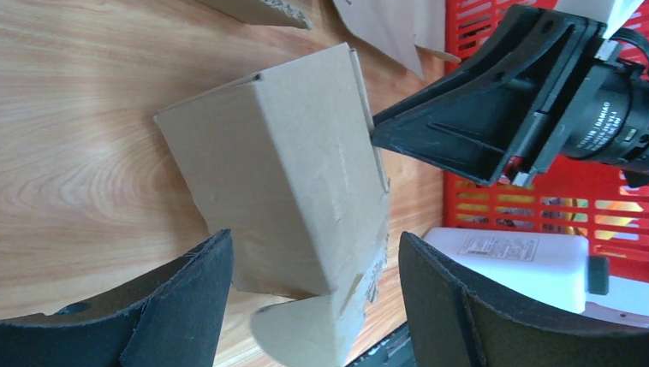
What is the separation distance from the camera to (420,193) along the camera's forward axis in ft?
1.46

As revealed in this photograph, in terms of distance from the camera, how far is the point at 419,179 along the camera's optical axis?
444mm

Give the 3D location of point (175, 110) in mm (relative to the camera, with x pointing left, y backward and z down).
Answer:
(66, -163, -32)

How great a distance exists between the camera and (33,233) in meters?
0.15

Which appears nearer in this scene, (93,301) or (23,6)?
(93,301)

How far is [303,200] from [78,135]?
0.10 metres

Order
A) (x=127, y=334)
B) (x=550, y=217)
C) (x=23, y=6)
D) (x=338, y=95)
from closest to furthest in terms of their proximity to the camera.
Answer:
(x=127, y=334), (x=23, y=6), (x=338, y=95), (x=550, y=217)

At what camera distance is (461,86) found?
22.1 centimetres

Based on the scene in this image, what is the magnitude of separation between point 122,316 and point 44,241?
0.12 meters

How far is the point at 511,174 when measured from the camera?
0.761 feet

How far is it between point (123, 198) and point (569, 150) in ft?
0.84

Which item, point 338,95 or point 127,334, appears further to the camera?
point 338,95

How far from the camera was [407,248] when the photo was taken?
13.4cm

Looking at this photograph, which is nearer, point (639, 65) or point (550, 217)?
point (639, 65)

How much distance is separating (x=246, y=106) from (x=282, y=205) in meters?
0.04

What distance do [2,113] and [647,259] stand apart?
1.602 ft

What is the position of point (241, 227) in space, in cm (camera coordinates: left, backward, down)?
(3.9, -17.4, 2.1)

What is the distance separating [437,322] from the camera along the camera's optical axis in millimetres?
101

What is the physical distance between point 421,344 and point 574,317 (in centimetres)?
5.4

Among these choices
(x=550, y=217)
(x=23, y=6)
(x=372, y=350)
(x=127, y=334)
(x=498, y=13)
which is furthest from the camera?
(x=498, y=13)

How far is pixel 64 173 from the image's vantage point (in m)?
0.16

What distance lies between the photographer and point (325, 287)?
16.6 cm

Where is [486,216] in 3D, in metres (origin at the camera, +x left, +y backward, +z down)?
(-0.199, -0.454, 0.040)
